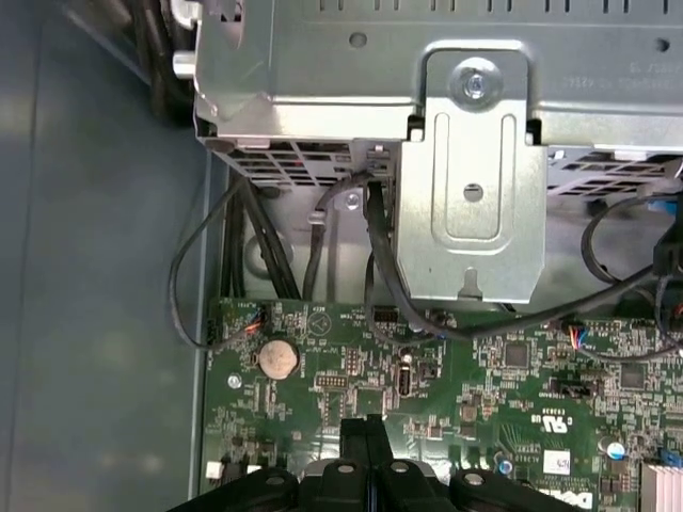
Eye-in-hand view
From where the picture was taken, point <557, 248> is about 23.0 centimeters away.
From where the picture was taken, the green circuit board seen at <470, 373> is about 21.8 centimeters away.
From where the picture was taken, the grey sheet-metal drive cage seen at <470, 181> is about 14.0 centimeters away.
